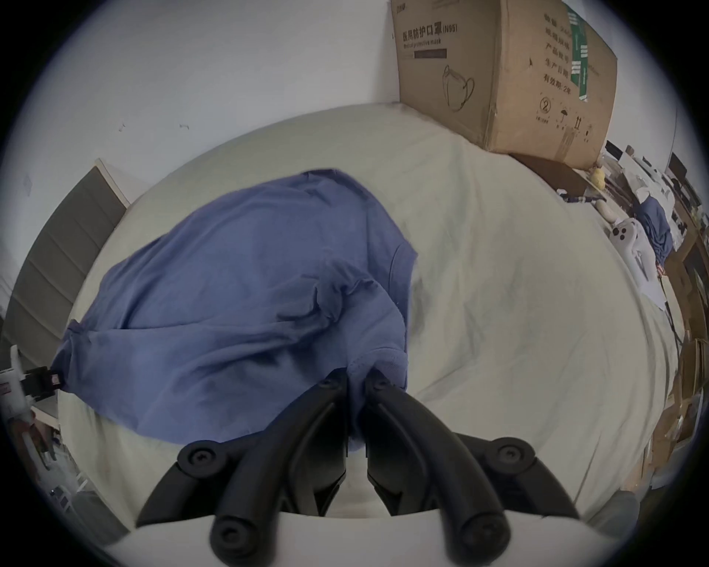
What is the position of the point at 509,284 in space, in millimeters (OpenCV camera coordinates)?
(141, 0, 159)

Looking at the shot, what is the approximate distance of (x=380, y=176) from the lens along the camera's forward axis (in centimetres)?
27.0

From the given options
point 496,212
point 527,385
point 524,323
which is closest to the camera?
point 527,385

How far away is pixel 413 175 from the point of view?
0.264 meters

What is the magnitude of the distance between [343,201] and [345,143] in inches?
9.23

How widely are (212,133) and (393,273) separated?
100.9 cm

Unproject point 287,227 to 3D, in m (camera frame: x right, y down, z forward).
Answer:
(-0.073, -0.061, 0.216)

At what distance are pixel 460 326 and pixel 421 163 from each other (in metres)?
0.263

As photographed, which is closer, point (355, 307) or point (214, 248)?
point (355, 307)

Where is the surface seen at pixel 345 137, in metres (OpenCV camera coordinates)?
(-0.018, -0.321, 0.388)

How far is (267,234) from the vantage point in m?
0.213

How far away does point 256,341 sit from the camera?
14.9 cm

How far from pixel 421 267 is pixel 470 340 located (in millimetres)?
75

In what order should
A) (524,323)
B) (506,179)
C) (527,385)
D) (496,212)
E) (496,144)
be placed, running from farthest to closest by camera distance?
(496,144)
(506,179)
(496,212)
(524,323)
(527,385)

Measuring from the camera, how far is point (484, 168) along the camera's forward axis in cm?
27.0

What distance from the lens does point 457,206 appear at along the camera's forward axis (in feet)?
0.716

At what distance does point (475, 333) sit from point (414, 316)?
5.1cm

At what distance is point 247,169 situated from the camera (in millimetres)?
369

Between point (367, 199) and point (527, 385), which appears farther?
point (367, 199)

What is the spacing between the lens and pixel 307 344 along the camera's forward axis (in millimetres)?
149

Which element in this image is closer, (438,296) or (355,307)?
(355,307)

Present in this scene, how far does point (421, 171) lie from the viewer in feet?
0.888

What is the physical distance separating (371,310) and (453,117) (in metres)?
0.558
